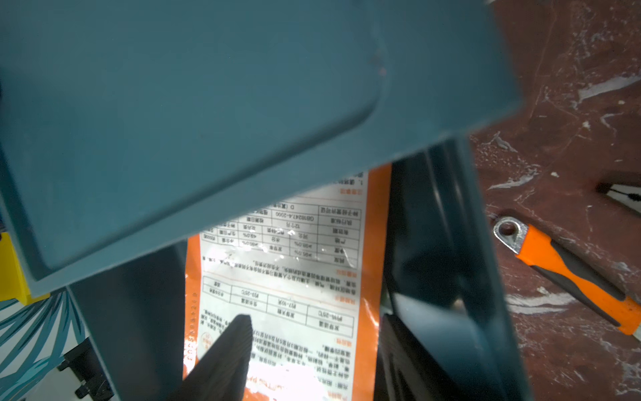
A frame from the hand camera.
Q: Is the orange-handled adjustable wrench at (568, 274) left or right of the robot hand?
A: right
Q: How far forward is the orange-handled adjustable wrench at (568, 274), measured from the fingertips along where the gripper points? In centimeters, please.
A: approx. 8.2 cm
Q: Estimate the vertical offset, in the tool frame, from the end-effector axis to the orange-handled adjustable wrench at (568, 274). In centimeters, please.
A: down by 5.2 cm
